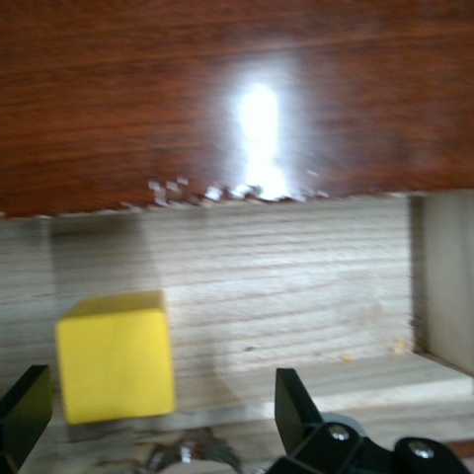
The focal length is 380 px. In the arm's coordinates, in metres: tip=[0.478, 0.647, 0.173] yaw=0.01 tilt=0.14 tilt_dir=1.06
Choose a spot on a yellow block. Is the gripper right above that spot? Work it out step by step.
Yellow block: pixel (114, 340)
Spot straight below the gripper: (166, 368)
Error right in the image: about -0.024 m
Error up in the image: about 0.014 m
Image right, in the arm's axes = (cos(yaw), sin(yaw)) = (cos(0.01), sin(0.01)) = (1.000, 0.010)
Image up, in the arm's axes = (-sin(yaw), cos(yaw)) = (-0.010, 1.000)
Move = error right * image right + error up * image up = -0.024 * (1.000, 0.010) + 0.014 * (-0.010, 1.000) = (-0.024, 0.014) m
Goal = tip + move = (0.478, 0.647) + (-0.024, 0.014) = (0.454, 0.661) m
Distance to move = sqrt((-0.024)^2 + 0.014^2) = 0.028 m
Lined up (within 0.02 m)? 0.028 >= 0.02, so no
